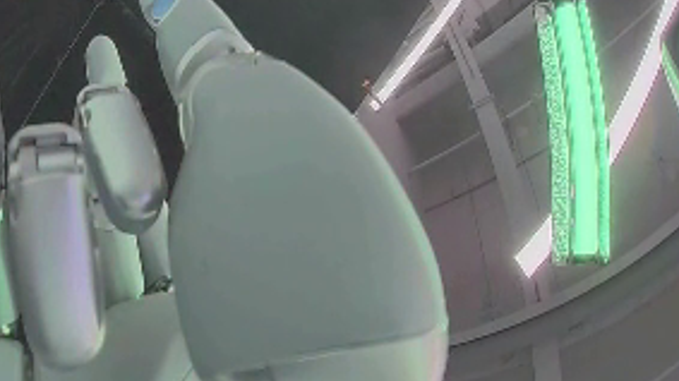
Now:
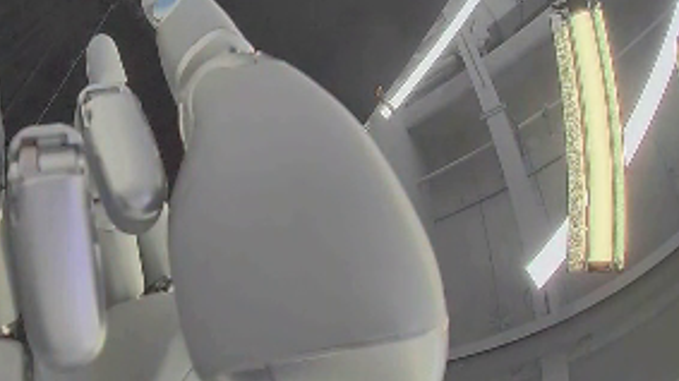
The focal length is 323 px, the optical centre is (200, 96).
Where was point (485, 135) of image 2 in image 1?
[474, 125]
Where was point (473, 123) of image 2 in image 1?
[462, 113]
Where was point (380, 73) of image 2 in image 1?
[368, 65]
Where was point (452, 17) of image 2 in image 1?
[440, 9]
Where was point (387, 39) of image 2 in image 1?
[373, 32]
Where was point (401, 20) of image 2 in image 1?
[388, 12]
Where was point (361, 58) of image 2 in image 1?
[347, 51]
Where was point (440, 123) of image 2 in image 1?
[430, 114]
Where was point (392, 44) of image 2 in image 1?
[378, 36]
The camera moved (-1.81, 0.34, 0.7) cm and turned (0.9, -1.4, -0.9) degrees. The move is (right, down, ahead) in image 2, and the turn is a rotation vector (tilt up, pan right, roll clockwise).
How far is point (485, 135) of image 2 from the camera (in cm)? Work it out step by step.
Match in image 1: (474, 125)
Lens distortion: too large to triangulate
Depth by eye ≈ 200.0 cm
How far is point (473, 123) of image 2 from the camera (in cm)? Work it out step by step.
Match in image 1: (462, 113)
Lens distortion: too large to triangulate
Depth by eye ≈ 211.9 cm
